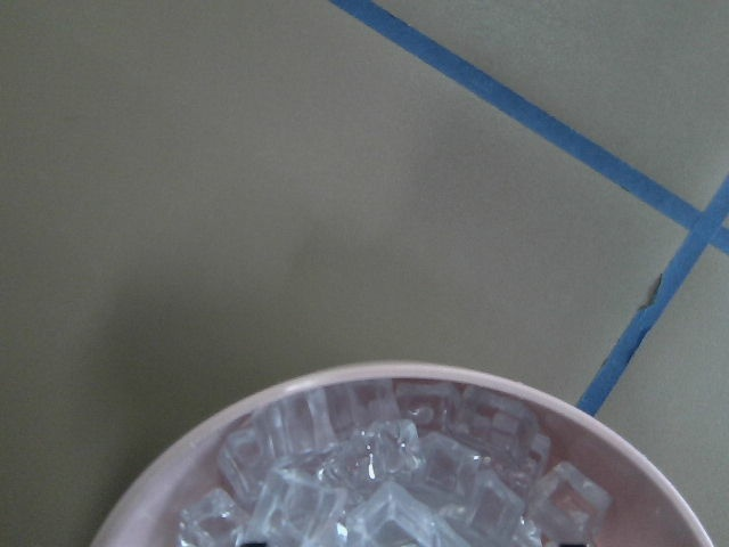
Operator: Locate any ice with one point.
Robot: x=387, y=473
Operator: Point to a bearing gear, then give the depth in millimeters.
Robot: I can't tell, because I don't see any bearing gear.
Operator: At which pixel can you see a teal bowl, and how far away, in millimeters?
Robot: I can't tell, because I don't see any teal bowl.
